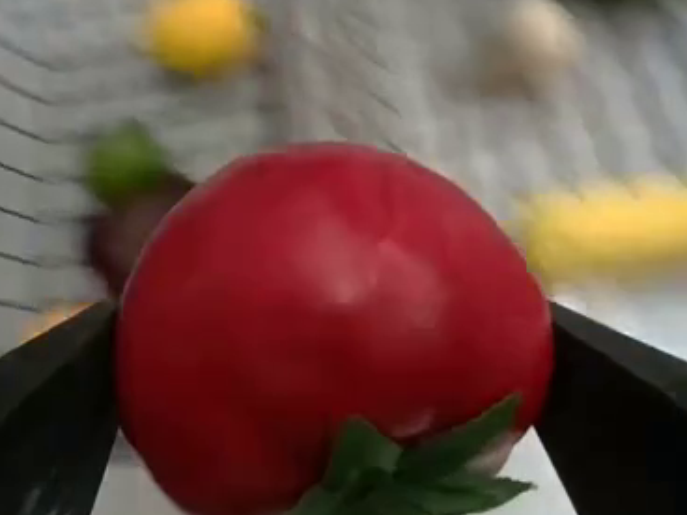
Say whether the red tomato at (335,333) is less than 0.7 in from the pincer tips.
No.
